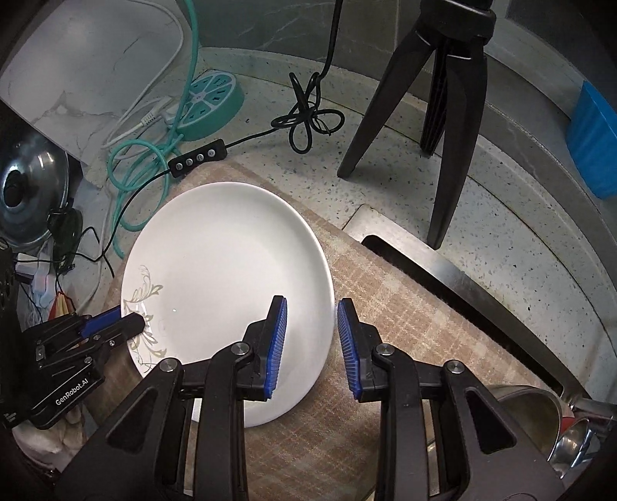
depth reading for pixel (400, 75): 9.3 centimetres
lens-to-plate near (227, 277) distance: 17.2 centimetres
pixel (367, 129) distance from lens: 14.5 centimetres
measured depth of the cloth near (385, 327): 15.2 centimetres
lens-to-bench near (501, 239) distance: 18.0 centimetres
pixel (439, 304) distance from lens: 15.7 centimetres
